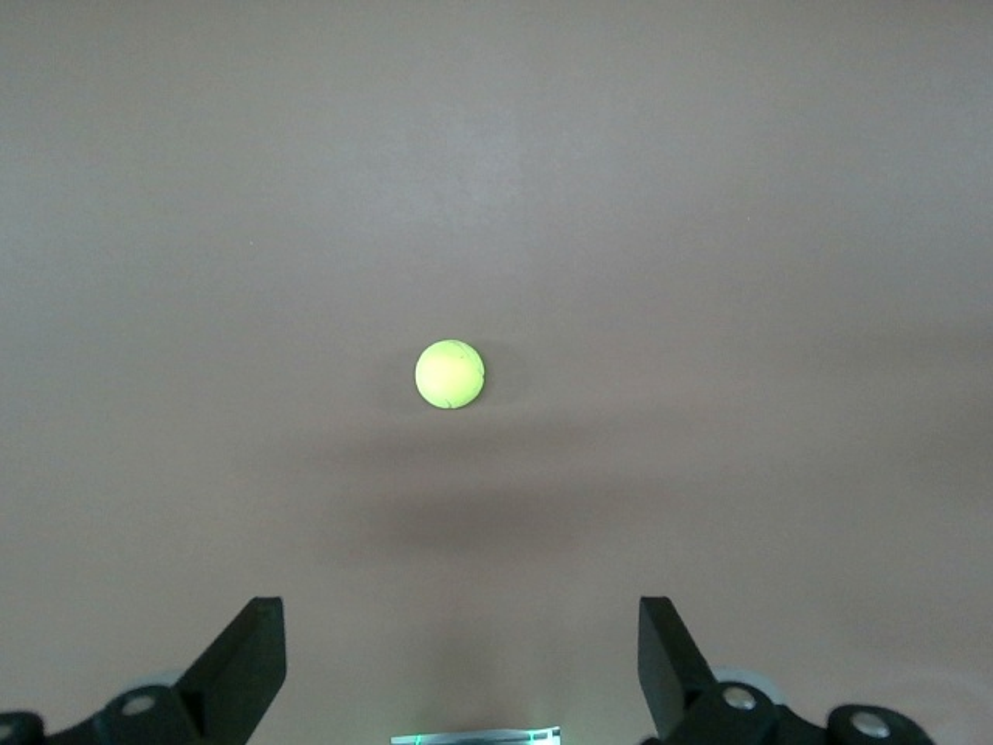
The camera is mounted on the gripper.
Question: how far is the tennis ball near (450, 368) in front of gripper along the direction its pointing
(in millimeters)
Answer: 408

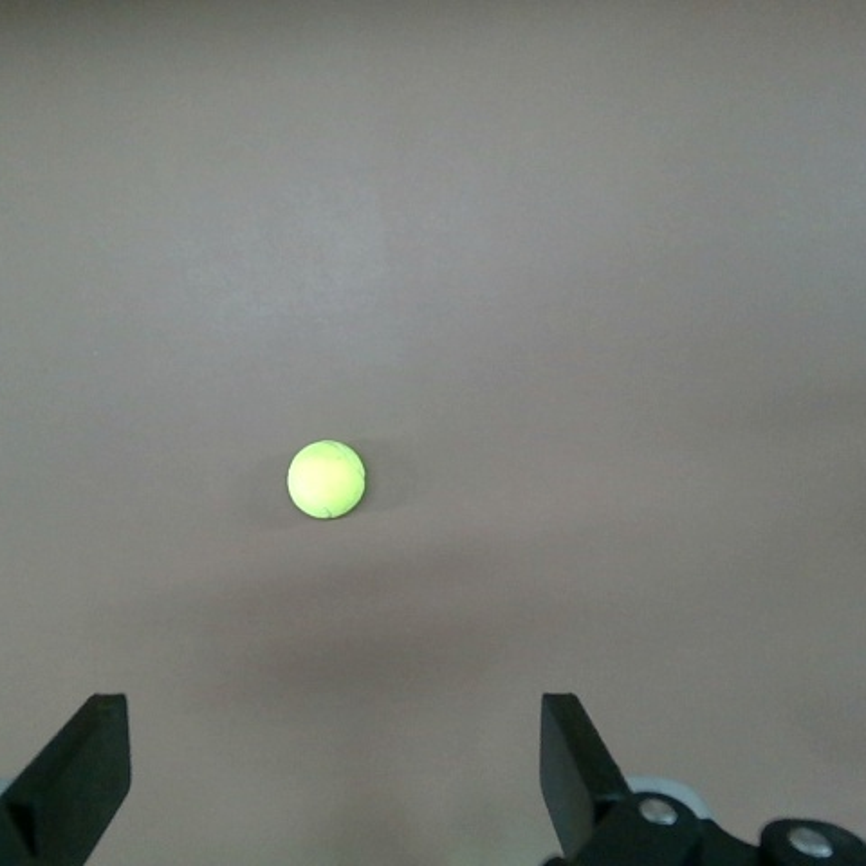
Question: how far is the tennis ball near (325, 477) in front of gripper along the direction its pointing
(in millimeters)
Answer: 426

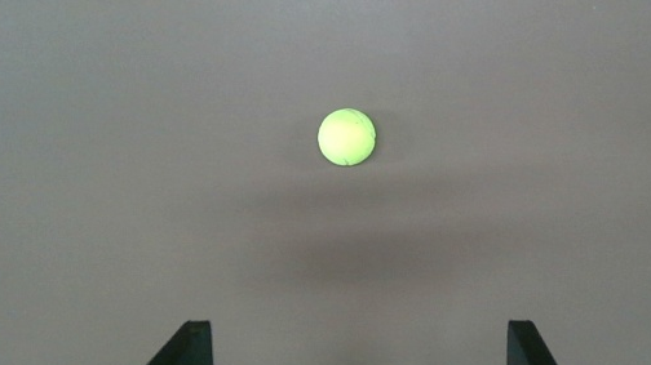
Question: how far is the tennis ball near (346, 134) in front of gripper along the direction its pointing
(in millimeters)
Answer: 409

